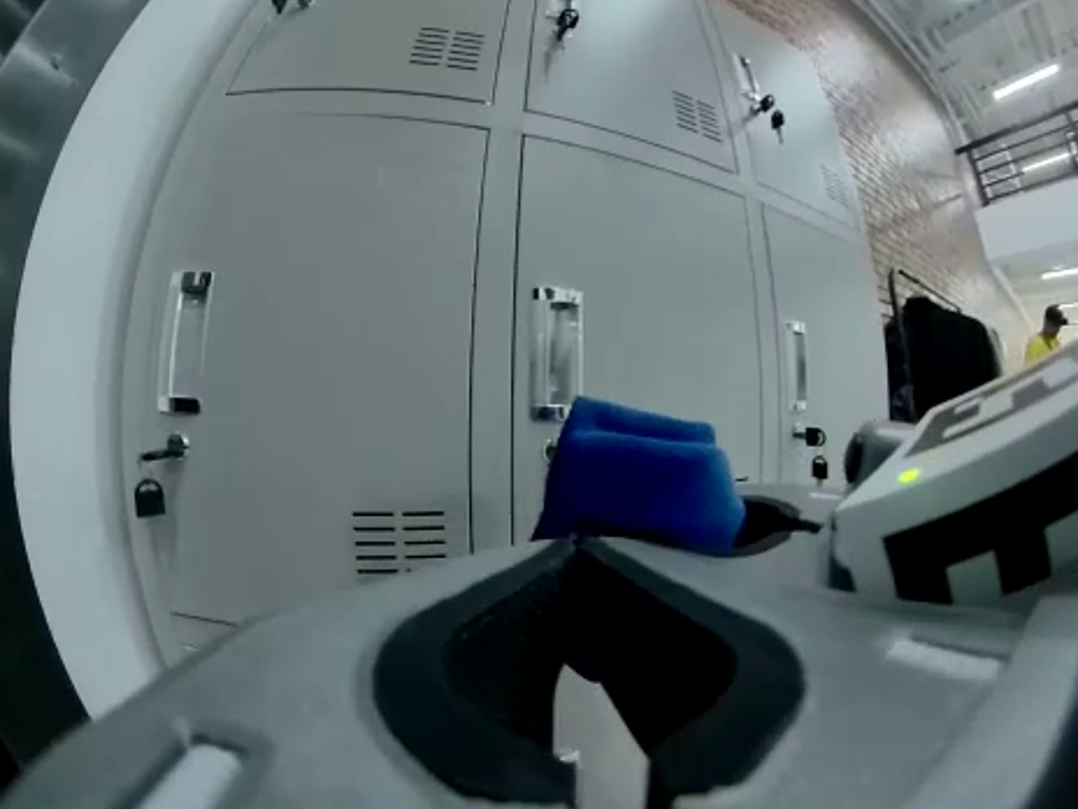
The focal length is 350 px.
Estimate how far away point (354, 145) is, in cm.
22.9
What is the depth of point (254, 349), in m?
0.20
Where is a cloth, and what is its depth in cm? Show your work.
Location: (633, 475)
Edges: (551, 466), (742, 507)
Size in pixels = sqrt((742 - 551)**2 + (507 - 466)**2) = 195 px
True size ~ 7.8 cm
Depth = focal length * true size / size in pixels = 350 * 7.8 / 195 = 14.0 cm
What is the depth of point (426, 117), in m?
0.25
